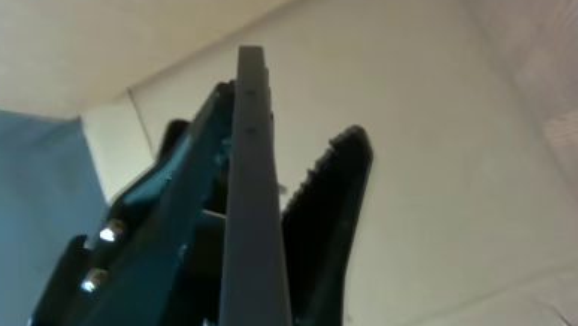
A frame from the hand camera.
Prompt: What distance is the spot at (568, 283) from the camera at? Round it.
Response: 31 inches from the camera.

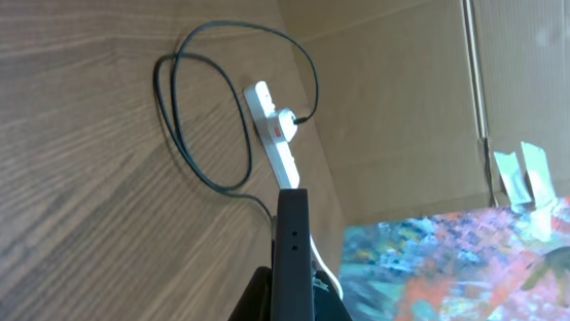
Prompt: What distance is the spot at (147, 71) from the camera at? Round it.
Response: 14 inches from the camera.

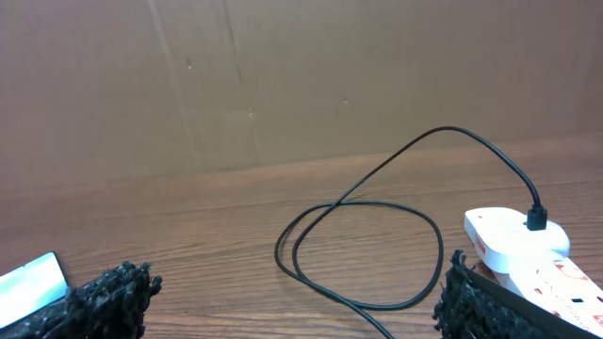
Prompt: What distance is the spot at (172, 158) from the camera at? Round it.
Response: 27 inches from the camera.

